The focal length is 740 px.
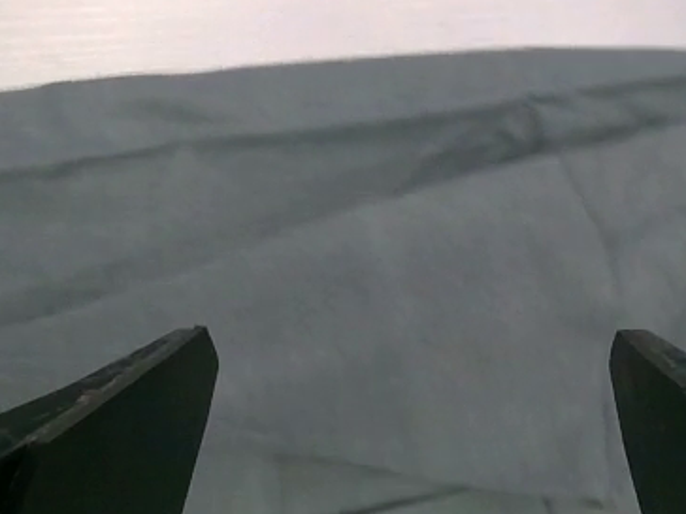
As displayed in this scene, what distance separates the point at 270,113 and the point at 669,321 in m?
0.196

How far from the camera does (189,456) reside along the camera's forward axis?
0.144 metres

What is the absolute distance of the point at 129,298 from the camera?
0.298m

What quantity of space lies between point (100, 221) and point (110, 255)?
0.014 metres

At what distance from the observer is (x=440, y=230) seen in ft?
1.008

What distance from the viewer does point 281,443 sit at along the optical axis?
0.302 meters

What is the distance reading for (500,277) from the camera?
1.020ft

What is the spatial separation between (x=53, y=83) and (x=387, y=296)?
0.503ft

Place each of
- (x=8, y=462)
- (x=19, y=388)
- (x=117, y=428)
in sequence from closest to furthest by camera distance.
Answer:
(x=8, y=462) < (x=117, y=428) < (x=19, y=388)

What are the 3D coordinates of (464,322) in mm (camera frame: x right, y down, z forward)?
(52, 28, 309)

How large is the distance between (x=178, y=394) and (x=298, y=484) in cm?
17.9

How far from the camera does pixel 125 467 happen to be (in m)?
0.116

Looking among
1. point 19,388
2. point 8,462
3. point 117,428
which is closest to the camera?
point 8,462

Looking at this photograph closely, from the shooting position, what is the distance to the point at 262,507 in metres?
0.301

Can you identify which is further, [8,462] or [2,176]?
[2,176]

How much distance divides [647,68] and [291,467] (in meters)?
0.233

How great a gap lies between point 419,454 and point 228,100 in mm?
164

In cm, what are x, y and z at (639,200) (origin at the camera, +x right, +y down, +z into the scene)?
(13.3, -2.5, 31.8)

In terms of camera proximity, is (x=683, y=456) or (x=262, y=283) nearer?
(x=683, y=456)

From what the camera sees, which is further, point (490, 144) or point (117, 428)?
point (490, 144)

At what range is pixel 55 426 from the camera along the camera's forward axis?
100mm

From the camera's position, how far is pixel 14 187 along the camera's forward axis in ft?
0.972

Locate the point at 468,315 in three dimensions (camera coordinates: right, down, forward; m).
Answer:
(0.054, 0.025, 0.310)
